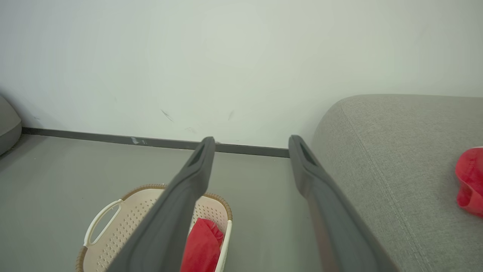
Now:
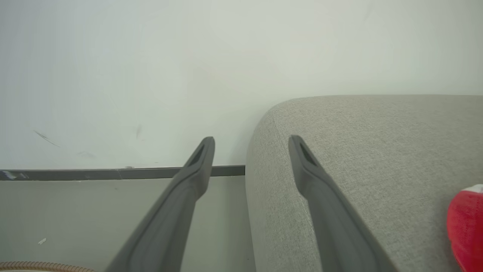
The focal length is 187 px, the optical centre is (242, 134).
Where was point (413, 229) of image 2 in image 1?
[434, 167]
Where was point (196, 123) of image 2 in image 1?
[274, 112]
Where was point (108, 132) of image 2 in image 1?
[210, 115]
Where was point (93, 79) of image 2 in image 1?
[210, 77]
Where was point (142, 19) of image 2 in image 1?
[253, 37]
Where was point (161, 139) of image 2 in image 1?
[245, 123]
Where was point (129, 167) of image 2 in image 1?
[217, 142]
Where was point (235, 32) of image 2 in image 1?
[316, 45]
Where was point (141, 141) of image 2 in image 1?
[230, 123]
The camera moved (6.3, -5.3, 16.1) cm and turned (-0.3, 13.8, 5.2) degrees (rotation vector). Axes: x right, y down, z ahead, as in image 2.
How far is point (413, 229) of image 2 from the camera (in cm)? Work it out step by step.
Same point in image 1: (434, 167)
Lens distortion: too large to triangulate
Depth ≈ 14.3 cm
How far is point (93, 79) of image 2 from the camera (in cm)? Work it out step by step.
Same point in image 1: (210, 77)
Lens distortion: too large to triangulate
Depth ≈ 38.8 cm
